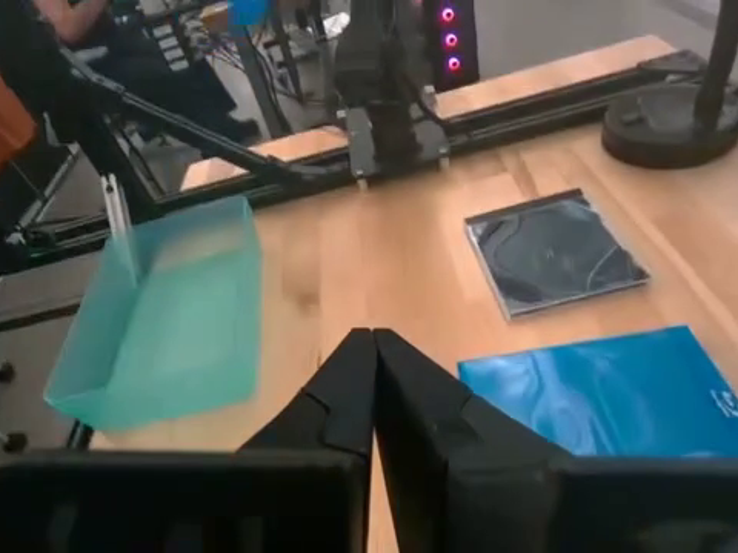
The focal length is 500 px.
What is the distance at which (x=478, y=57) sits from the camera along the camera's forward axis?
2.77 m

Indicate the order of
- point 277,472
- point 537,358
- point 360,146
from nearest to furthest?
point 277,472
point 537,358
point 360,146

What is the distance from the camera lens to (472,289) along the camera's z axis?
48.7cm

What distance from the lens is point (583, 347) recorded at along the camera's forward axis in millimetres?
403

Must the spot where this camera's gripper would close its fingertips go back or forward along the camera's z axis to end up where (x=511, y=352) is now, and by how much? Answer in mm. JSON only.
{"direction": "forward", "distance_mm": 303}

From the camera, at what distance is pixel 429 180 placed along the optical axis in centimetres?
63.2

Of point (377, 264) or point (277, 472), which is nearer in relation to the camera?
point (277, 472)

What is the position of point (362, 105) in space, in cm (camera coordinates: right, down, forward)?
(-0.9, -20.6, 59.6)

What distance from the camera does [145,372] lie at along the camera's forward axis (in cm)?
50.4

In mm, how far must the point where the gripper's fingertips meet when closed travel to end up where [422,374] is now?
29

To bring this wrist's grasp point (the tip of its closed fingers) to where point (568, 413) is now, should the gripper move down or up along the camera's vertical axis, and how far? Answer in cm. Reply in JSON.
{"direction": "down", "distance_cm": 8.1}

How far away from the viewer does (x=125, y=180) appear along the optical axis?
623 millimetres

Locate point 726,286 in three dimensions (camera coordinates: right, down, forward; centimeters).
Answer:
(29.1, 0.8, 43.0)

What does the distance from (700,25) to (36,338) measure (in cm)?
329.9

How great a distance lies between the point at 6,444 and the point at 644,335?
173.6cm

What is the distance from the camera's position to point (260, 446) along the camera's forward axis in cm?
5.8

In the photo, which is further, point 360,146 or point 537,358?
point 360,146

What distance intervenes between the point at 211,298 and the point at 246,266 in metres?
0.07

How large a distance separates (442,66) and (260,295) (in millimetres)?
2339

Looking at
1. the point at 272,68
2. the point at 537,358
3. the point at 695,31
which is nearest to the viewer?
the point at 537,358

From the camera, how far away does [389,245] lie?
56.1 centimetres

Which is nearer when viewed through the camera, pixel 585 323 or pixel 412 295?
pixel 585 323

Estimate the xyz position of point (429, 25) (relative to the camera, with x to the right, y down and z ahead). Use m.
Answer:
(0.293, -1.229, 2.436)

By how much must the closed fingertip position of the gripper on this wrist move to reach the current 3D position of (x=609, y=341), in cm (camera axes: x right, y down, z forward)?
(18.6, 3.3, 29.2)

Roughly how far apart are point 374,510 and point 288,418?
0.33m

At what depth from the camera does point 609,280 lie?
45.6 cm

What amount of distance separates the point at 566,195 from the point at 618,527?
1.828ft
